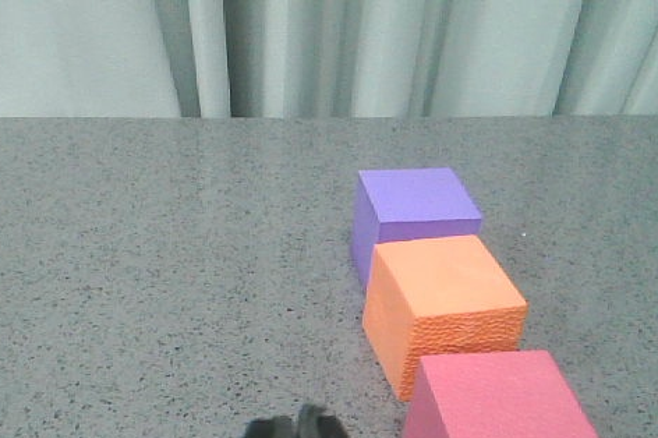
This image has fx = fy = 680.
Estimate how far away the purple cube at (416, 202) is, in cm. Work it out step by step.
Physical size: about 7.3 cm
Opposite edges: (353, 233), (460, 182)
Apparent size = sqrt((460 - 353)^2 + (233 - 182)^2) = 119 px
Depth = focal length * physical size / apparent size = 680 * 7.3 / 119 = 41.7 cm
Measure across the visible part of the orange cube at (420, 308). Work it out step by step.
Physical size: about 8.2 cm
Opposite edges: (367, 334), (502, 270)
Apparent size = sqrt((502 - 367)^2 + (334 - 270)^2) = 149 px
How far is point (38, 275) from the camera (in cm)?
43.3
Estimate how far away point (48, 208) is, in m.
0.494
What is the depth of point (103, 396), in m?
0.355
